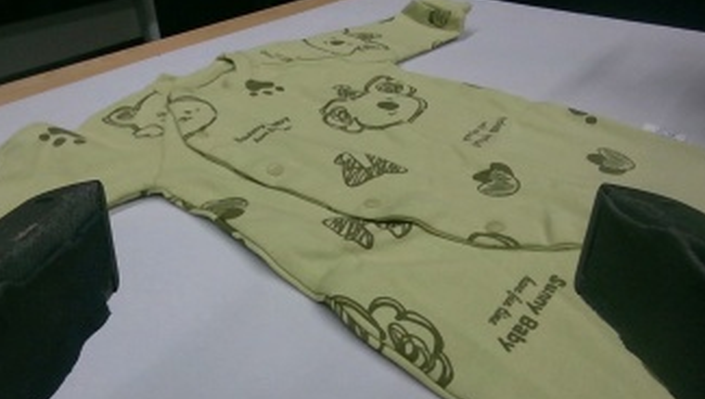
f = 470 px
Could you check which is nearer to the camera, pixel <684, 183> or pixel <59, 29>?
Pixel <684, 183>.
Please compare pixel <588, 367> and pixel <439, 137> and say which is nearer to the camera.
Pixel <588, 367>.
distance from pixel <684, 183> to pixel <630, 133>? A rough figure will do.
Approx. 6 cm.
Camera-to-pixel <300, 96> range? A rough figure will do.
Approx. 36 cm.
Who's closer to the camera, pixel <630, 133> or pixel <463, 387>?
Pixel <463, 387>.
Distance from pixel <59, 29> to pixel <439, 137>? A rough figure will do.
Approx. 169 cm.
